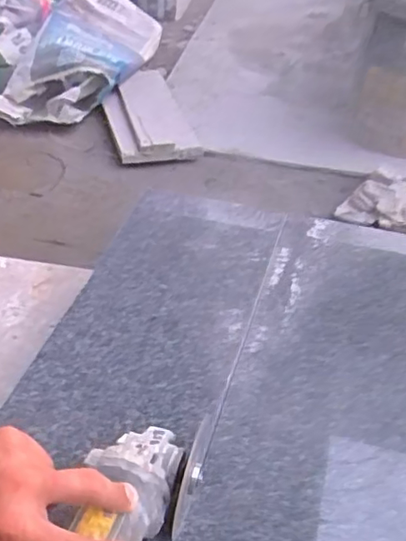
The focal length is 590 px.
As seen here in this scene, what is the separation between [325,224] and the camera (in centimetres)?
88.5

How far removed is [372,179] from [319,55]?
0.633 m

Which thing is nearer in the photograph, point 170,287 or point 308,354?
point 308,354

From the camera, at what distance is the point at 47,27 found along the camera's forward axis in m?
1.577

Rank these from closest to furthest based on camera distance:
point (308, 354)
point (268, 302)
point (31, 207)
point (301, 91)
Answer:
point (308, 354)
point (268, 302)
point (31, 207)
point (301, 91)

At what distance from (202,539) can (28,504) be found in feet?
0.624

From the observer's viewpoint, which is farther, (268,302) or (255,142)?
(255,142)

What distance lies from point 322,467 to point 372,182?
0.847 m

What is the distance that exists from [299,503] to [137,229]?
46.3cm

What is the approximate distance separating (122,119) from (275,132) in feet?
1.165

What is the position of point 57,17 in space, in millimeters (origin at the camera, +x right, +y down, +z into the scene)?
(-381, -631, 1601)

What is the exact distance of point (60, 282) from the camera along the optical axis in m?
1.018

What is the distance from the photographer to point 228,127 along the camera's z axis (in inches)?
59.47

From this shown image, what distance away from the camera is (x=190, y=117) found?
1.549 m

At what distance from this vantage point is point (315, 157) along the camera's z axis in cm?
140.2

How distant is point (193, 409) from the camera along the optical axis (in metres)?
0.586

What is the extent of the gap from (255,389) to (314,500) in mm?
136

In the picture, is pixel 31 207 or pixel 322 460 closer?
pixel 322 460

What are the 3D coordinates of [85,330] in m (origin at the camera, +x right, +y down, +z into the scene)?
(-0.136, 0.070, 0.665)

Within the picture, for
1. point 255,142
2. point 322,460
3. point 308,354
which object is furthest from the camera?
point 255,142

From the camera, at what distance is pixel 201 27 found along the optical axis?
6.692 ft

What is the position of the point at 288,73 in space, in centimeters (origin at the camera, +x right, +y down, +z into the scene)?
(21.0, -49.9, 171.1)

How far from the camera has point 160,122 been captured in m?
1.490
